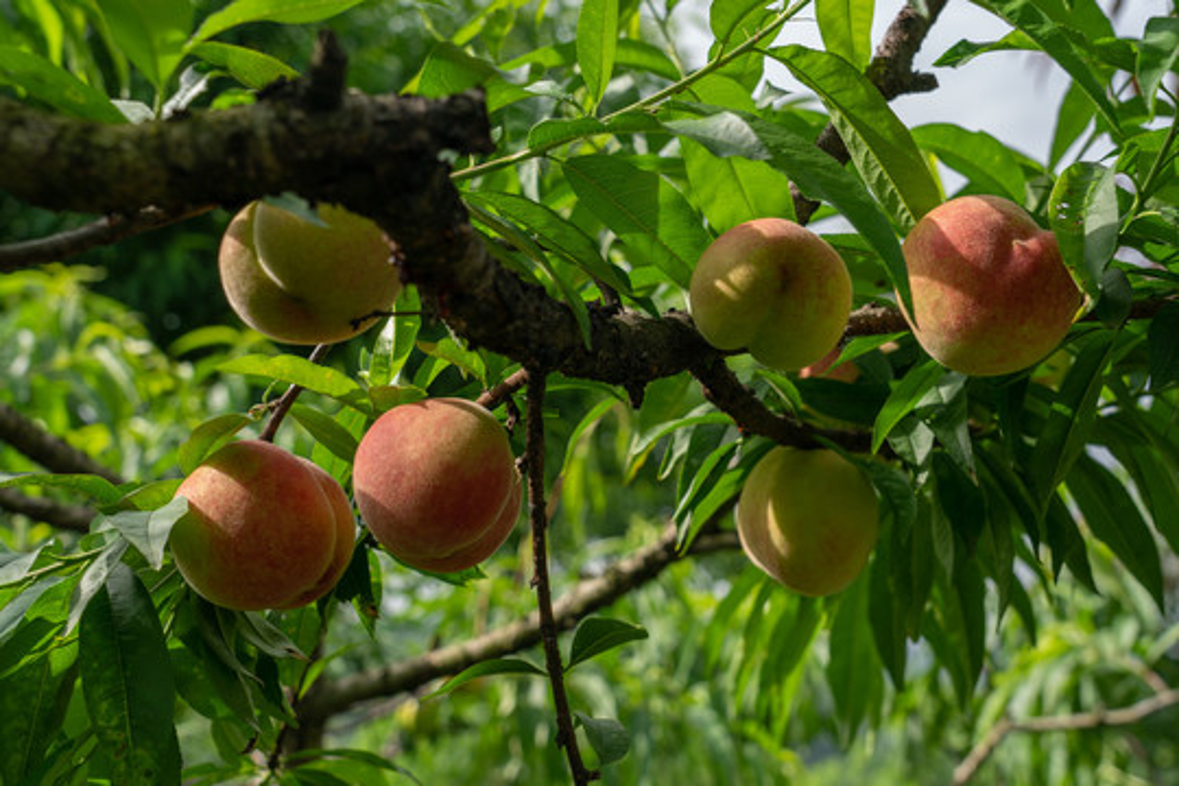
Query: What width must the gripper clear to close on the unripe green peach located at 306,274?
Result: About 6.8 cm.
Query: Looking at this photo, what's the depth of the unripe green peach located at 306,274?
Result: About 60.4 cm.
